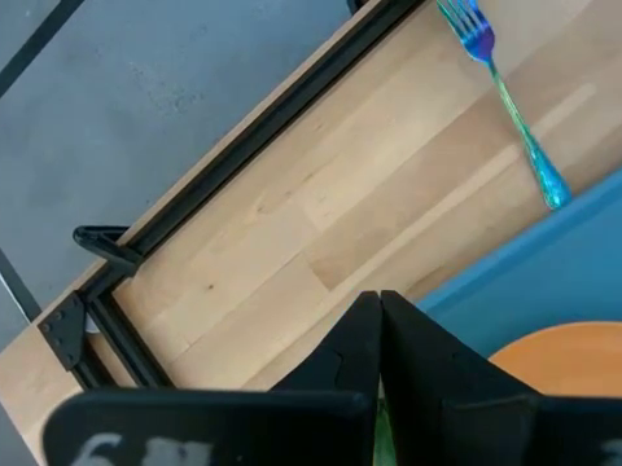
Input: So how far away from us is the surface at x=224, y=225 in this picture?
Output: 16.7 in
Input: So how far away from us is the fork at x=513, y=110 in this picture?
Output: 13.7 in
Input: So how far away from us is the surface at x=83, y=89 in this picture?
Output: 62.2 in
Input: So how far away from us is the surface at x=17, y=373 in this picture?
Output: 19.0 in
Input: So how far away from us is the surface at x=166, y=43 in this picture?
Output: 58.6 in
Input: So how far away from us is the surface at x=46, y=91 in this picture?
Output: 64.1 in
